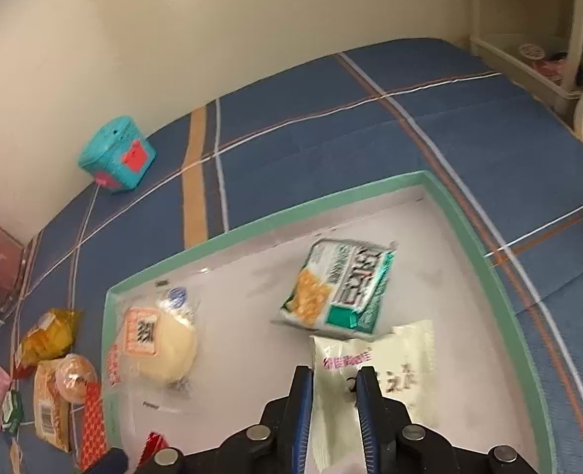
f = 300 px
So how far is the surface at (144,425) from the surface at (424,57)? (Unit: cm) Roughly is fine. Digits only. 55
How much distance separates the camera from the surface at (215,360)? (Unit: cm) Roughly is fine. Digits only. 20
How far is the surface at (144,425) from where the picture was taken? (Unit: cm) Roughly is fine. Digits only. 19
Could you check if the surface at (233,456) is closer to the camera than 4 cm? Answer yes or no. no
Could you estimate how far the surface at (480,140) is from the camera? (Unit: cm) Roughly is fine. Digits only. 24
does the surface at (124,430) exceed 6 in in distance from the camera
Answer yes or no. yes
